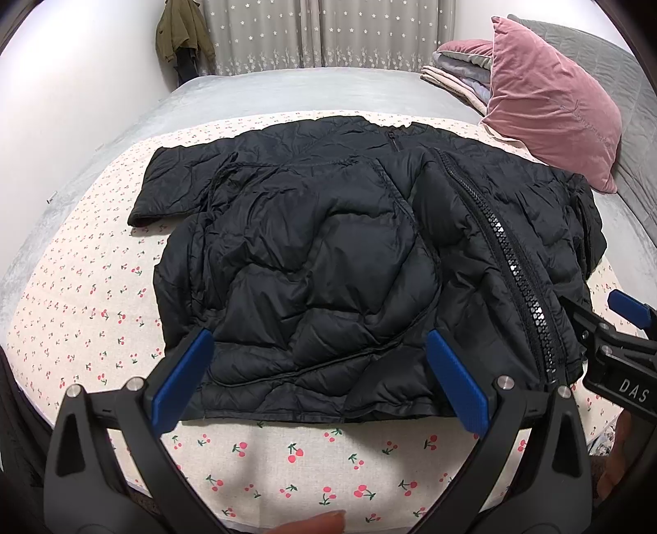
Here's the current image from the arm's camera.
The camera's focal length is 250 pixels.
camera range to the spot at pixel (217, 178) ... 28.4 cm.
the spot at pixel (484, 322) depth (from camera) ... 10.7 cm.
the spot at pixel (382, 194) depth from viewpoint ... 18.7 cm.
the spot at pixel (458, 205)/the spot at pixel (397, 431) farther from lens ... The spot at pixel (397, 431).
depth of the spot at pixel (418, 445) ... 14.9 cm.
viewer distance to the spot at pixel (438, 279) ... 15.0 cm.
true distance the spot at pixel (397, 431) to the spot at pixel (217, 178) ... 32.7 cm.
